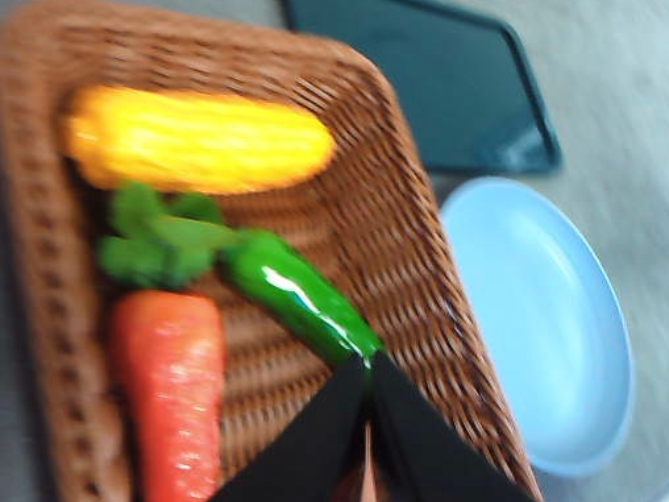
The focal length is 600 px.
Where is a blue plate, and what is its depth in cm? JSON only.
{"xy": [540, 295], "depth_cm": 45.8}
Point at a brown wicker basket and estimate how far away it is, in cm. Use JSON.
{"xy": [362, 219], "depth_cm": 33.7}
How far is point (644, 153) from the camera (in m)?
0.685
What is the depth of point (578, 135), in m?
0.606
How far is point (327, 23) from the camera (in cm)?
42.5
